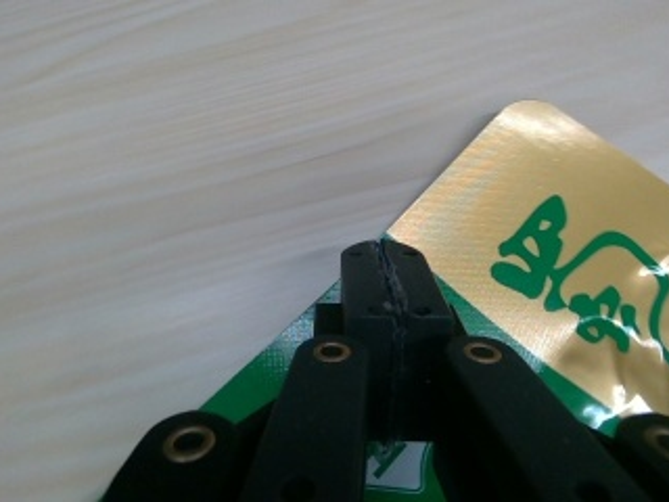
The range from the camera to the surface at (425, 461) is 9 cm.
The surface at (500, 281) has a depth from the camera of 10 cm.
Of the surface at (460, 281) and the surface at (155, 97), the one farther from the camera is the surface at (155, 97).
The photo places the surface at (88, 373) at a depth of 11 cm.
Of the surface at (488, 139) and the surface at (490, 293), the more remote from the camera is the surface at (488, 139).
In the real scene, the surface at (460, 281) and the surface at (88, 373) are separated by 9 cm, point to point.
